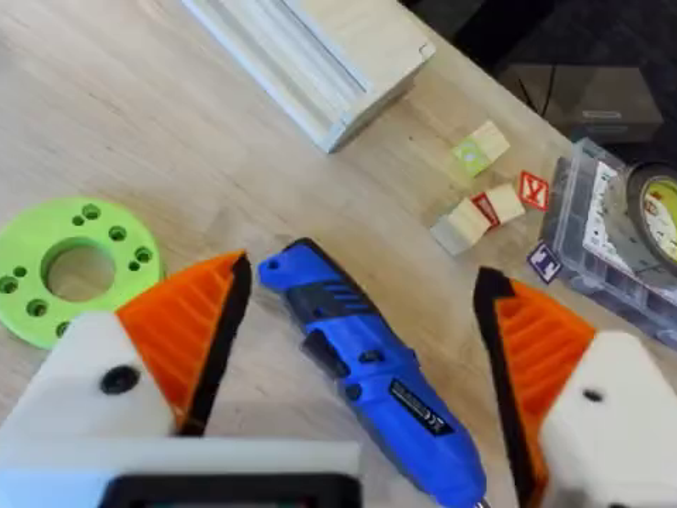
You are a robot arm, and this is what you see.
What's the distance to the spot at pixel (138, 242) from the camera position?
30.8 centimetres
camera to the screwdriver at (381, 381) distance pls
31.4 centimetres
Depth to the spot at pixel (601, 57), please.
204.0 centimetres
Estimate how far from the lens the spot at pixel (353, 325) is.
32.2 centimetres
